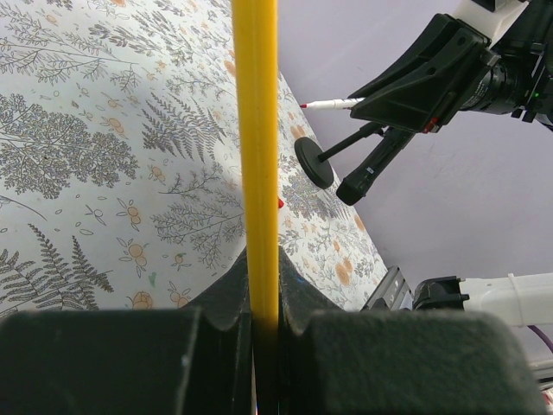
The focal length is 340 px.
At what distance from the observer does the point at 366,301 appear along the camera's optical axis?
0.592m

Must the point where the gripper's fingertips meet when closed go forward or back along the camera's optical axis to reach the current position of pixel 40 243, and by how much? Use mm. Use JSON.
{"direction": "forward", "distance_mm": 73}

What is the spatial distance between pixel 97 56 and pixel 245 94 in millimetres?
366

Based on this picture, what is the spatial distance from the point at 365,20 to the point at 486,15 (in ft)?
1.707

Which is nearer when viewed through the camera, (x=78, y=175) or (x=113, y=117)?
(x=78, y=175)

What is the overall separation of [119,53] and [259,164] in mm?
394

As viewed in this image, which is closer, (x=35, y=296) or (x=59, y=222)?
(x=35, y=296)

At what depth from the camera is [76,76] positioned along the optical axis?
1.028ft

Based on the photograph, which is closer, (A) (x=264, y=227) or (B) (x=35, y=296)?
(A) (x=264, y=227)

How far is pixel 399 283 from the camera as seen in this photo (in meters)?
0.758

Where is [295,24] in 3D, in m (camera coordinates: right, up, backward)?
(0.063, 0.464, -0.839)

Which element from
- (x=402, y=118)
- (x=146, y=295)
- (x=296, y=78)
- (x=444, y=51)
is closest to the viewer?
(x=146, y=295)

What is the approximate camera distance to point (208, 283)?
12.72 inches

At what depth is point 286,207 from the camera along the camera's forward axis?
518mm

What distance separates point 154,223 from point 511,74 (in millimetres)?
394

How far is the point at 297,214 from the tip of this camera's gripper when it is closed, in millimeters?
389

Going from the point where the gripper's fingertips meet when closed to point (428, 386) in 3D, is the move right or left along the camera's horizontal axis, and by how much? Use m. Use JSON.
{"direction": "right", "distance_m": 0.016}

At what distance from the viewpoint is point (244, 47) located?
55 millimetres

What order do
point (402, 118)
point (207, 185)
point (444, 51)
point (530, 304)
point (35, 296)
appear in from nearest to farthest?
point (35, 296) < point (444, 51) < point (402, 118) < point (207, 185) < point (530, 304)

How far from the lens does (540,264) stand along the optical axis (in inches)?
26.03

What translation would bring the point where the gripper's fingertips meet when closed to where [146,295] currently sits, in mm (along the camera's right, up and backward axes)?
(-96, -49, -117)

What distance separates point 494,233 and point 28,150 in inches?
30.93

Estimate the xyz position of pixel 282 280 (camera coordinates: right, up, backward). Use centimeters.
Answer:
(0.4, -2.0, -10.0)

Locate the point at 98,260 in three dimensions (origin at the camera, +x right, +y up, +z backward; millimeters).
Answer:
(-126, -37, -249)

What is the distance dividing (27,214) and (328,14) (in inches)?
31.35

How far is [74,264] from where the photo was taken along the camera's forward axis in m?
0.233

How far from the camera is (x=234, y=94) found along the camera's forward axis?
560 mm
